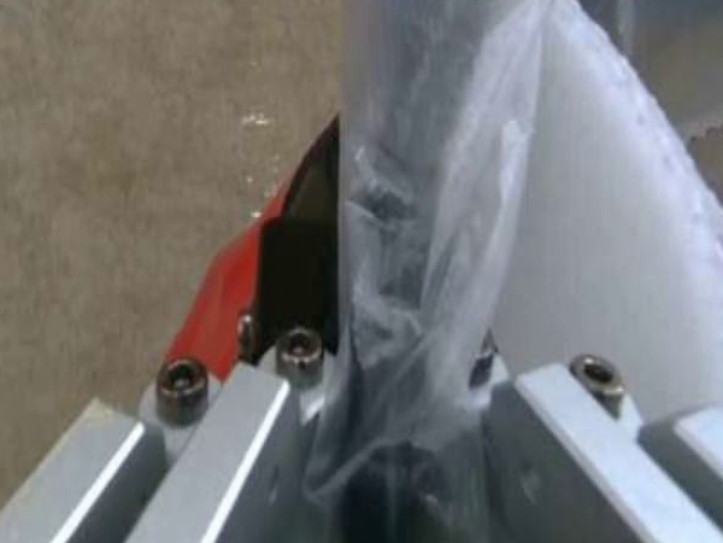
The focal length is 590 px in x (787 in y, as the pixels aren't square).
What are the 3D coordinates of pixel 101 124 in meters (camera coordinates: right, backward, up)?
(-0.256, -0.546, 0.108)

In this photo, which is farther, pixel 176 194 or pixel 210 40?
pixel 210 40

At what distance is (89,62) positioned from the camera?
57.1cm

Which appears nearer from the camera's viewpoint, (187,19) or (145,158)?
(145,158)

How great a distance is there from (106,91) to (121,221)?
0.121 m

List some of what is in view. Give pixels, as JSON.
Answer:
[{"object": "crinkled plastic bag", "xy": [450, 75]}]

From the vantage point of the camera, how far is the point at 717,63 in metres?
0.170

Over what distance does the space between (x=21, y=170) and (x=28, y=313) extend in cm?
11.1

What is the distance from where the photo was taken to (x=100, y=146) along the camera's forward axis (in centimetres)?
53.7

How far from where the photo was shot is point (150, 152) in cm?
55.1

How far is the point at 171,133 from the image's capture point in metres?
0.567

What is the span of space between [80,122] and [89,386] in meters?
0.207

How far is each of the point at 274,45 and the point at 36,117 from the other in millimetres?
262

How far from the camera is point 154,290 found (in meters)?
0.501

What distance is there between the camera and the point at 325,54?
26.34 inches

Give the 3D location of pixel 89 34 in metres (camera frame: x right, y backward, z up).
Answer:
(-0.291, -0.584, 0.189)

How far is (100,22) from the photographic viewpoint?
59.4 cm

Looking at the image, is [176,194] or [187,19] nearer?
[176,194]
